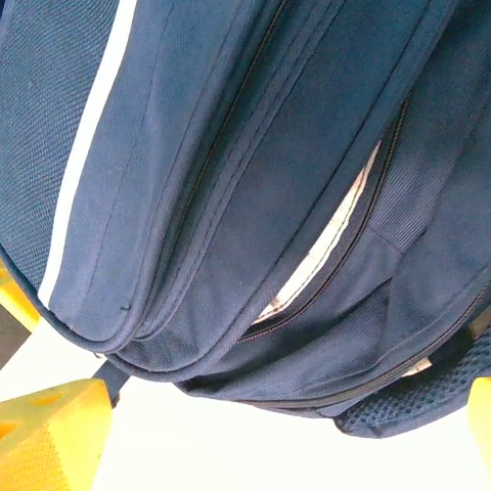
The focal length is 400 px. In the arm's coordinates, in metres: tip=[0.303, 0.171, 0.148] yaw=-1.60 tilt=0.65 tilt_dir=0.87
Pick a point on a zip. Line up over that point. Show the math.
Zip: at (374, 384)
Spot straight below the gripper: (387, 323)
Gap right in the image ≈ -0.006 m
Gap up in the image ≈ -0.028 m
Image right, in the arm's axes = (cos(yaw), sin(yaw)) = (cos(-1.60), sin(-1.60)) = (-0.029, -1.000)
Image up, in the arm's axes = (-sin(yaw), cos(yaw)) = (1.000, -0.029)
Move = gap right × image right + gap up × image up = -0.006 × (-0.029, -1.000) + (-0.028) × (1.000, -0.029) = (-0.028, 0.007) m
New position = tip + move = (0.303, 0.171) + (-0.028, 0.007) = (0.275, 0.178) m
Length of the move = √((-0.028)² + 0.007²) = 0.029 m
Lined up to begin with (within 0.02 m)? 0.029 ≥ 0.02, so no
